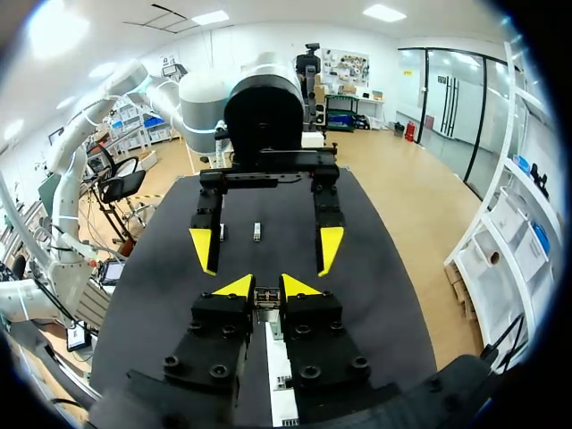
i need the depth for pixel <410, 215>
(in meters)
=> Looks like 1.486 m.
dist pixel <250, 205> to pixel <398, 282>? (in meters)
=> I'd say 0.422 m.
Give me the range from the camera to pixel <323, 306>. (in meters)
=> Close to 0.074 m.
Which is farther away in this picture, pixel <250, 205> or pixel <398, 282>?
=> Farther: pixel <250, 205>
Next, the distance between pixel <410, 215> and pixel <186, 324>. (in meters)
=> Approximately 1.929 m.
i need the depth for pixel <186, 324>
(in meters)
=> I'd estimate 0.268 m.
